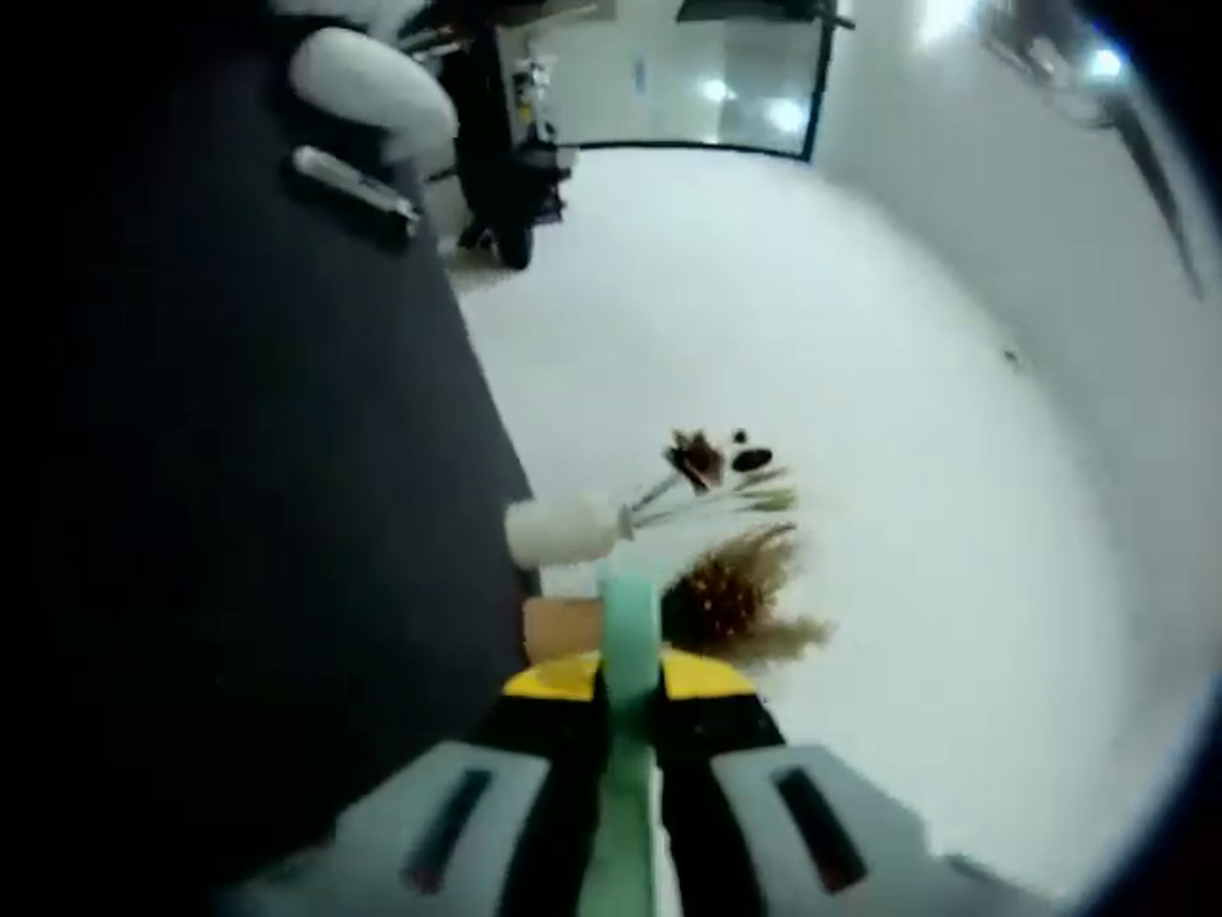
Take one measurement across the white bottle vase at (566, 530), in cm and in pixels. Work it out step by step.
Real size ≈ 7.0 cm
Endpoints: (563, 500), (571, 562)
Apparent size = sqrt((571 - 563)^2 + (562 - 500)^2) = 63 px
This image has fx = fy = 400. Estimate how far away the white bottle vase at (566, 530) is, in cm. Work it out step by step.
Distance = focal length * real size / apparent size = 400 * 7.0 / 63 = 44.4 cm
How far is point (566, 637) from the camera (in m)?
0.389
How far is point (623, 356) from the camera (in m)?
0.795
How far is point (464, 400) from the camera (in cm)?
32.8
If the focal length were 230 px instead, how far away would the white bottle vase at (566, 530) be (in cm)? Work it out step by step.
Distance = focal length * real size / apparent size = 230 * 7.0 / 63 = 25.6 cm
